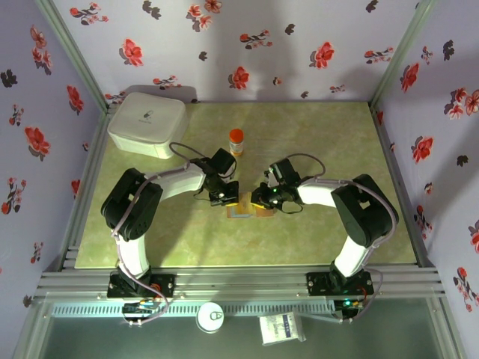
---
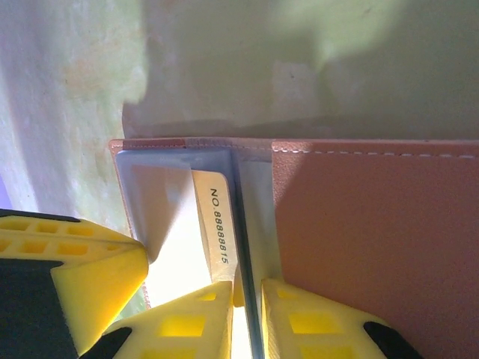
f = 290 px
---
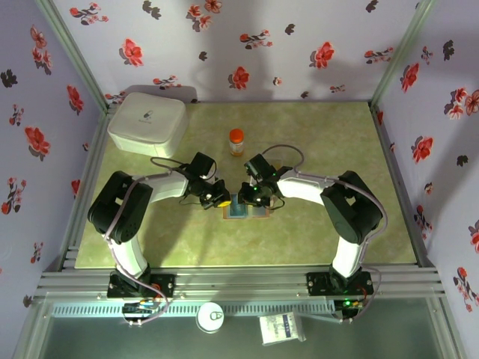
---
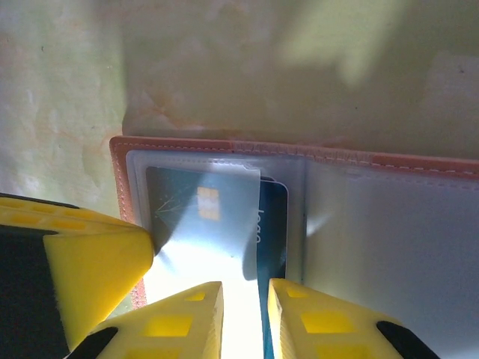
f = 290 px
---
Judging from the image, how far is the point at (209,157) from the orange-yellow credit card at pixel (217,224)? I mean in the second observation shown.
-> 2.1 cm.
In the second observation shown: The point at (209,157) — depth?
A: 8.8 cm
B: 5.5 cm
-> A
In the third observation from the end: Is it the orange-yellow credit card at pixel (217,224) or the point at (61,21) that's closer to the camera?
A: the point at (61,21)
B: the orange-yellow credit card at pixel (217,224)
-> B
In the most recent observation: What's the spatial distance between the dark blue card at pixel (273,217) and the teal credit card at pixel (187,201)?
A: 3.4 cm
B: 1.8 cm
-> A
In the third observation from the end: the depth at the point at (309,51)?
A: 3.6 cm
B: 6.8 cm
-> B
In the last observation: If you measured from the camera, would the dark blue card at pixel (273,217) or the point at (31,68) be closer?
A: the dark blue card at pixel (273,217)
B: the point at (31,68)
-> A
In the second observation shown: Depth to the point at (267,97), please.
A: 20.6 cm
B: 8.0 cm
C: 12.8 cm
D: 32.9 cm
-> B
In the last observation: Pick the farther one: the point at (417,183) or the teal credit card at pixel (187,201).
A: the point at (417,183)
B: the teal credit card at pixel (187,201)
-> B
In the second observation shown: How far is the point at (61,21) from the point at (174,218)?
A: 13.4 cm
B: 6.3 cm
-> A
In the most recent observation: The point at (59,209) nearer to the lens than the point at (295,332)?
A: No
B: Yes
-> A
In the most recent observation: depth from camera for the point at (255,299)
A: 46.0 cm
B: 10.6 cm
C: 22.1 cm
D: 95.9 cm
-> B
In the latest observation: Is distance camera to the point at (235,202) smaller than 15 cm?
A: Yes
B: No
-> A
